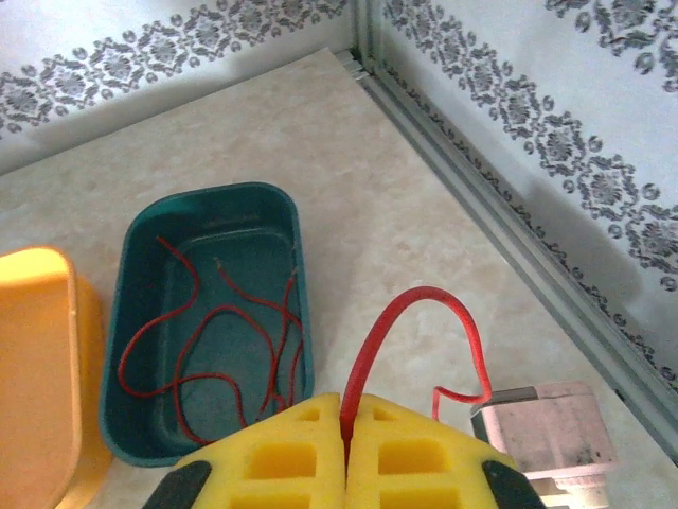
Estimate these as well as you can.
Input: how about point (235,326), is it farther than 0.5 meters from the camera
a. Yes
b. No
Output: b
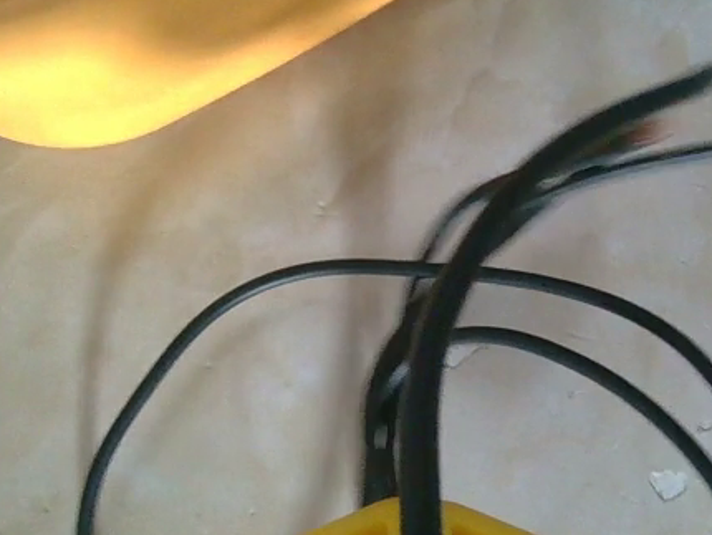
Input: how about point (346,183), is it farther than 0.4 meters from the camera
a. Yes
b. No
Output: b
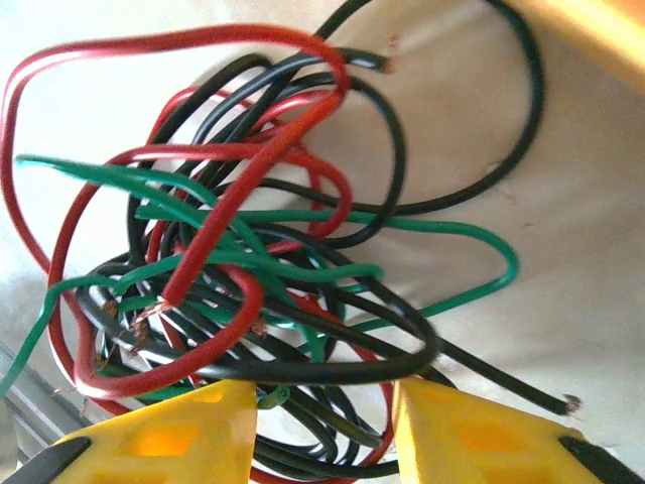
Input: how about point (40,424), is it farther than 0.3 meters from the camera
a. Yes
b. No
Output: b
